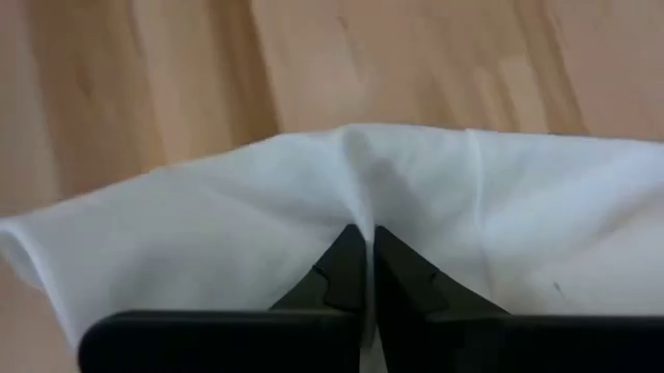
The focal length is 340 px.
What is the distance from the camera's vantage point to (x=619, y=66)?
120 mm

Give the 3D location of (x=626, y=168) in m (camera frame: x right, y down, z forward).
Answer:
(0.094, -0.007, 0.107)

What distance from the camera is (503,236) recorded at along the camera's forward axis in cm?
10.8

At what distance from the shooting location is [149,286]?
0.110 metres

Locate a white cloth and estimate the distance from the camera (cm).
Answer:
(312,197), 11.1 cm

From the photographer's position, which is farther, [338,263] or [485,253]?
[485,253]

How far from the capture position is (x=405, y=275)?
7.2 cm

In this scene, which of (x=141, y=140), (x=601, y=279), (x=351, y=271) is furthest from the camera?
(x=141, y=140)

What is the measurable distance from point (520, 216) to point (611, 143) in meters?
0.039

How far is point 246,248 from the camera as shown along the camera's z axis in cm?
10.9

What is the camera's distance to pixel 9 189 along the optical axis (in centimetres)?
13.4

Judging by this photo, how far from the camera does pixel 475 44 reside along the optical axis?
0.124m

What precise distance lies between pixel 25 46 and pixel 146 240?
0.101m

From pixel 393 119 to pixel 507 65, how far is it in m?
0.046

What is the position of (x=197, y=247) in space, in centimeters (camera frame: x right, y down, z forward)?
(-4.5, 1.9, 11.0)

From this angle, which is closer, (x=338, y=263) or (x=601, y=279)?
(x=338, y=263)

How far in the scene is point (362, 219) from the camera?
0.106 metres

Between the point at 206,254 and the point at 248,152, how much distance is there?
3.6cm
